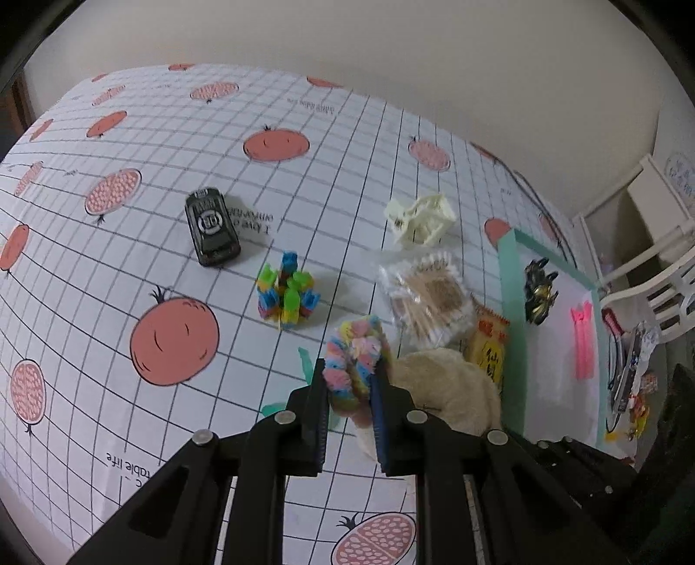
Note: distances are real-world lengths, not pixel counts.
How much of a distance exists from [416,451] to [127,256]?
0.767 ft

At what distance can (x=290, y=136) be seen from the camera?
0.25 m

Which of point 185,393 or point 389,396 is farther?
point 185,393

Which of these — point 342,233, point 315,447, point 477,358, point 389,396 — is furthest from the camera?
point 342,233

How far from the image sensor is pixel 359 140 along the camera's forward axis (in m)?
0.28

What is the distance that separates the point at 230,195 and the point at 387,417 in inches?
8.43

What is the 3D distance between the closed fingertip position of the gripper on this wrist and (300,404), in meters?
0.05

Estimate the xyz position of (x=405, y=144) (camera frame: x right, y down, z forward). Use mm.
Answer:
(78, -202, 303)

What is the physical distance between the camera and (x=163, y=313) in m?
0.16

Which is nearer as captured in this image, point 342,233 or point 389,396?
point 389,396

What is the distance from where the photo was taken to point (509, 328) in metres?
0.23

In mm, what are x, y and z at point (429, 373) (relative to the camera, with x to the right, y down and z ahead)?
(47, 42, 140)

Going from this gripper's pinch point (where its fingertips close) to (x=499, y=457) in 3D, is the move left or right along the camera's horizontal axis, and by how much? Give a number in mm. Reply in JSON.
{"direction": "right", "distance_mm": 44}

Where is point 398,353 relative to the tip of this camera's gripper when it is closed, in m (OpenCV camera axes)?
(0.039, 0.006, 0.065)

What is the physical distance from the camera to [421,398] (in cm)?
13.6

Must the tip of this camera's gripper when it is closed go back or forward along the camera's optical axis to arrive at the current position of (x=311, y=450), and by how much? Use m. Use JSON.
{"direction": "back", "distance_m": 0.064}

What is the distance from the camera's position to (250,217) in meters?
0.20

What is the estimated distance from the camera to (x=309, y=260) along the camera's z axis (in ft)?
0.67

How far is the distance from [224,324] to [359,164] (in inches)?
8.33

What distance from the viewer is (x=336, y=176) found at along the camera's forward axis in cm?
24.6

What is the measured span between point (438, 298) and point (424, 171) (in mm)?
186

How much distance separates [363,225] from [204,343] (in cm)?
16.3

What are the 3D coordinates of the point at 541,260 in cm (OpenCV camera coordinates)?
(24.6, -4.8, 26.8)

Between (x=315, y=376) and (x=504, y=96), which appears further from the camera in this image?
(x=504, y=96)

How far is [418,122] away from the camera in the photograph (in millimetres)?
341

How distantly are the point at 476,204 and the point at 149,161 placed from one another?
388mm

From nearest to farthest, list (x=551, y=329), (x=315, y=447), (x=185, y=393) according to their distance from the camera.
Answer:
(x=315, y=447) → (x=185, y=393) → (x=551, y=329)
